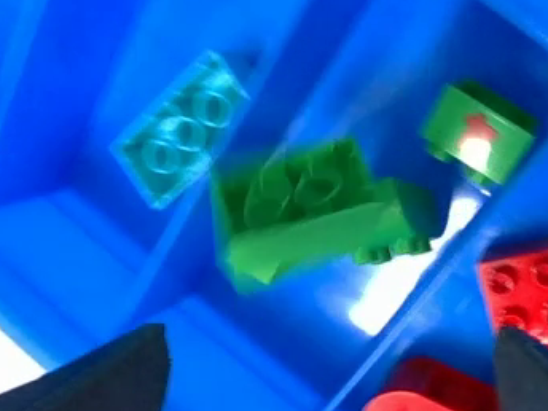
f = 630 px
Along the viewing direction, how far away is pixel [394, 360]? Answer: About 260 mm
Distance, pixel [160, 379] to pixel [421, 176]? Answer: About 134 mm
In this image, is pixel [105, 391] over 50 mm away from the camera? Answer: Yes
